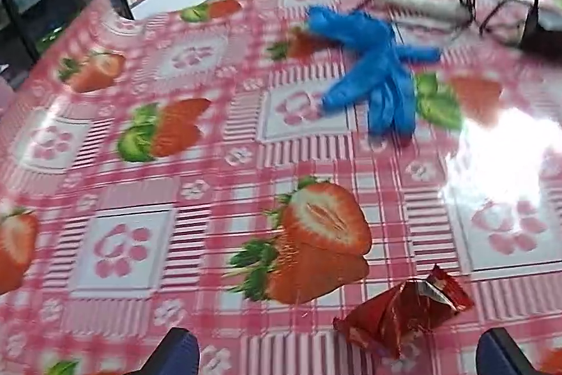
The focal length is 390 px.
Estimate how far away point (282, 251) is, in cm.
22.7
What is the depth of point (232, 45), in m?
0.374
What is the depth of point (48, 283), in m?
0.222
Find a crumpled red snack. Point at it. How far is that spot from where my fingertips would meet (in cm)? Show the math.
Where the fingertips would meet: at (336, 332), depth ≈ 13.1 cm
Crumpled red snack: at (403, 313), depth ≈ 17.2 cm
Ahead = object depth - fingertip depth = 17.2 - 13.1 = 4.1 cm
Right of the fingertips ≈ 3.0 cm
Down from the fingertips ≈ 0.3 cm
Distance = √(ahead² + right² + down²) = √(4.1² + 3.0² + 0.3²) = 5.1 cm
